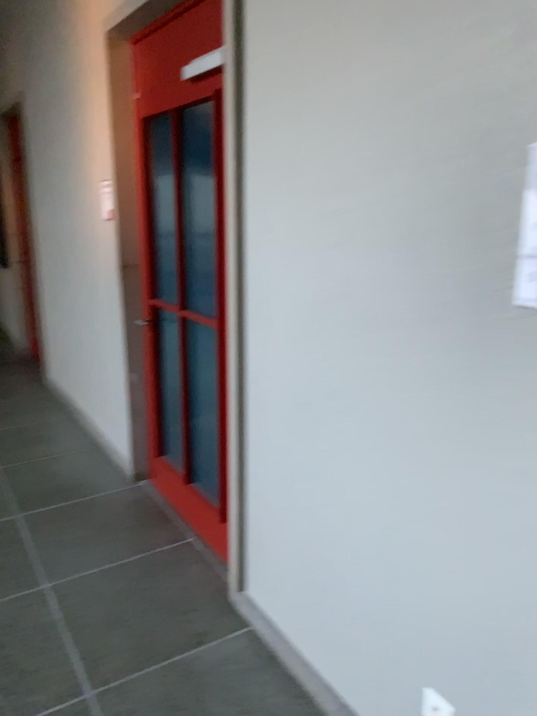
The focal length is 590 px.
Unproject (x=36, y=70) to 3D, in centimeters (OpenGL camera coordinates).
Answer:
(-172, 208, -438)

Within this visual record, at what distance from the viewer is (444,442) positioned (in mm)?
1400

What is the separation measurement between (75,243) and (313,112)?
3.09 metres

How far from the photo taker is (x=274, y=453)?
2131 mm

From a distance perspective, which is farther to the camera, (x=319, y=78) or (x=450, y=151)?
(x=319, y=78)

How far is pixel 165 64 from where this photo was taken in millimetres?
2730

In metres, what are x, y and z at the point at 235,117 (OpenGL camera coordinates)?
(-0.11, 0.79, -2.00)

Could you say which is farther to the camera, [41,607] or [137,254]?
[137,254]

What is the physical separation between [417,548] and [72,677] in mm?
1317

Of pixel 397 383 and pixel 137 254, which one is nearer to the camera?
pixel 397 383

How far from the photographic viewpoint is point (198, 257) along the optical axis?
280cm

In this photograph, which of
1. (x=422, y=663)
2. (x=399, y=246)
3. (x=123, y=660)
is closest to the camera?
(x=399, y=246)

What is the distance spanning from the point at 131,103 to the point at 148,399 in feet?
5.29

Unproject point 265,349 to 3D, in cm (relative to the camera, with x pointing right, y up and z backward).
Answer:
(-1, 0, -207)

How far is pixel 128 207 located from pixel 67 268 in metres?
1.59

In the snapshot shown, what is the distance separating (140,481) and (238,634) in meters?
1.43

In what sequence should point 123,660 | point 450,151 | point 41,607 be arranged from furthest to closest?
1. point 41,607
2. point 123,660
3. point 450,151

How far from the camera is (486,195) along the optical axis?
1.21 m

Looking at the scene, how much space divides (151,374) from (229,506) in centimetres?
119

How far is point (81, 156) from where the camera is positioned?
4004mm

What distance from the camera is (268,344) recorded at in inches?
80.9

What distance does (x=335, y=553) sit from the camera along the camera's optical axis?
73.4 inches

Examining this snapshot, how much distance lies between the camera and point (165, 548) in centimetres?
277
